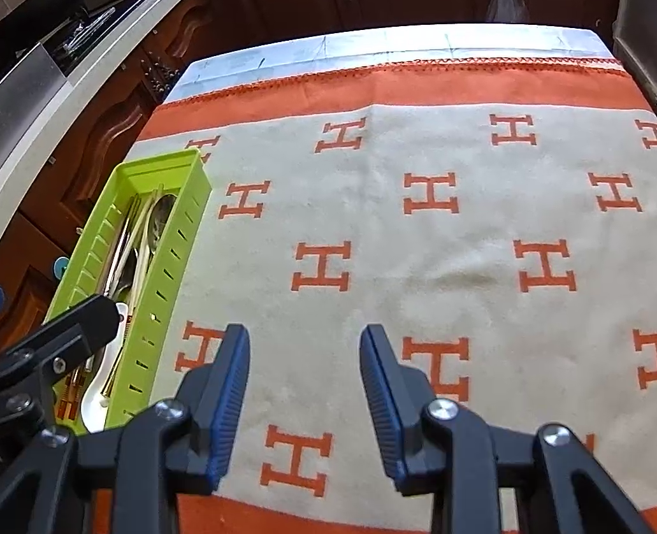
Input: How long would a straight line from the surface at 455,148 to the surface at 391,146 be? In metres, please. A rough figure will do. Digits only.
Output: 0.06
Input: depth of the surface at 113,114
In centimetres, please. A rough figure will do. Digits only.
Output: 57
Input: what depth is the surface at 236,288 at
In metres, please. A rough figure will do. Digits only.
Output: 0.32
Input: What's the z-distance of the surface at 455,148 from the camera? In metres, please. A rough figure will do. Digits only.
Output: 0.34
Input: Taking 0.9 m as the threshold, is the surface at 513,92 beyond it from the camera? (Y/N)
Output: N.
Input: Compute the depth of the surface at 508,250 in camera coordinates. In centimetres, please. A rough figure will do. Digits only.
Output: 28
